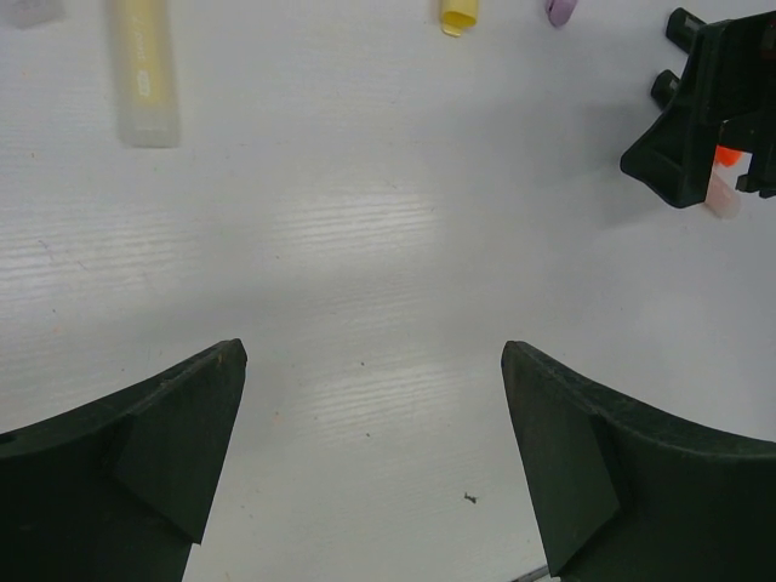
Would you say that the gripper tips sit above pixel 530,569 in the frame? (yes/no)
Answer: yes
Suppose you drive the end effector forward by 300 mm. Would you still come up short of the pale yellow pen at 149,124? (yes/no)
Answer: no
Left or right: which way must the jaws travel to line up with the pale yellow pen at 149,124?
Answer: left
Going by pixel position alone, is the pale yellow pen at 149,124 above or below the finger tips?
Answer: above
